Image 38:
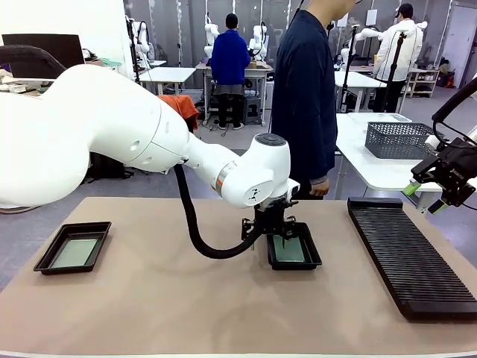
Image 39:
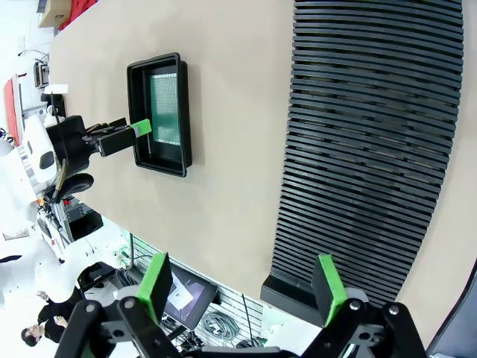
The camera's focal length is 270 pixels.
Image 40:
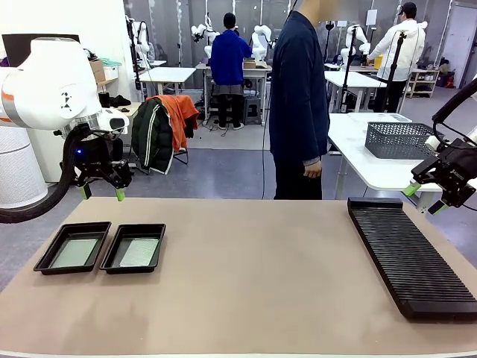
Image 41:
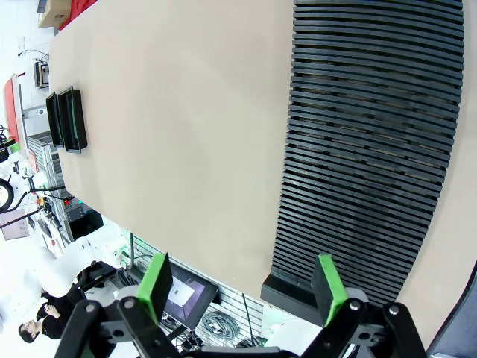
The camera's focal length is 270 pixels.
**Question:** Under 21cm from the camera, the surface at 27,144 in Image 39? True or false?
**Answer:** False

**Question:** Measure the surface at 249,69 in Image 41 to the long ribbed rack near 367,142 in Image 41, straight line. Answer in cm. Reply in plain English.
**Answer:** About 17.3cm, straight-line.

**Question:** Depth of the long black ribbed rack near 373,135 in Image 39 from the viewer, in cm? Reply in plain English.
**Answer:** That's 23.9cm.

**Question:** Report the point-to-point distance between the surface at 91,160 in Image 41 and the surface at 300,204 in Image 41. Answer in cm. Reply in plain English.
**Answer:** Somewhere around 62.0cm.

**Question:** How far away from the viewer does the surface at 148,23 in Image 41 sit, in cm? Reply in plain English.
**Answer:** It's about 39.3cm away.

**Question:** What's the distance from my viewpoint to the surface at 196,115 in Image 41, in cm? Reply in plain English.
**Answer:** 39.5cm from the camera.

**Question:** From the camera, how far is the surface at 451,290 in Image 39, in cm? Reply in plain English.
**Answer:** It's about 23.6cm away.

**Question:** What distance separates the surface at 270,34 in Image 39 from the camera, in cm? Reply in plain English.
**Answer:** The depth is 28.7cm.

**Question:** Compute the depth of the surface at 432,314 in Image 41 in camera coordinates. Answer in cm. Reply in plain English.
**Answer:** Around 25.6cm.

